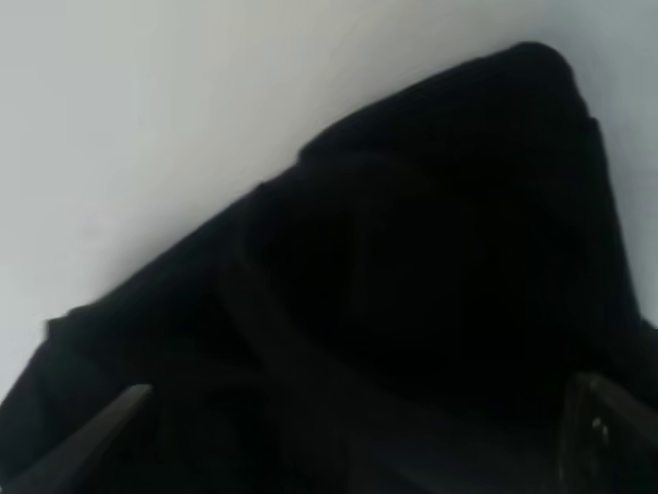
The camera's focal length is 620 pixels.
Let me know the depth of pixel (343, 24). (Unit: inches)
9.9

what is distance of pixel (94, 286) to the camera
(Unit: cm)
22.7

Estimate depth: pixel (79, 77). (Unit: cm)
22.5

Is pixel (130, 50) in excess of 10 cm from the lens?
Yes

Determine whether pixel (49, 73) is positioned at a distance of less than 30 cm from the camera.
Yes

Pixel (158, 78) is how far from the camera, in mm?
233

